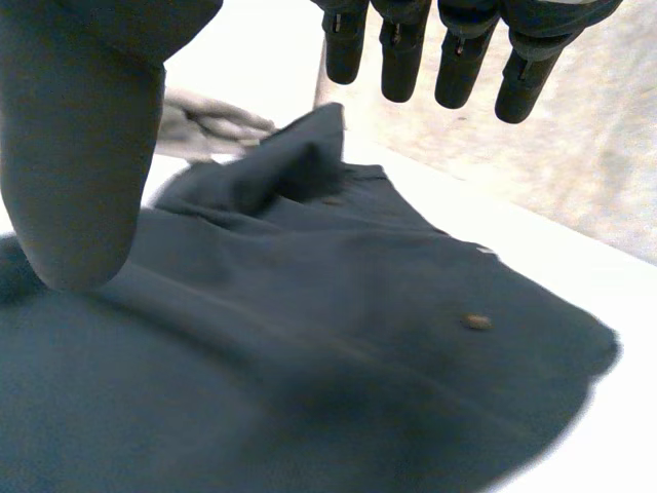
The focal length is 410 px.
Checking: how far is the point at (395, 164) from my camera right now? About 744 mm.
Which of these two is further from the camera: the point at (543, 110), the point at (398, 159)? That would be the point at (398, 159).
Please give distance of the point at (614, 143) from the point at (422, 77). About 325 mm apart.
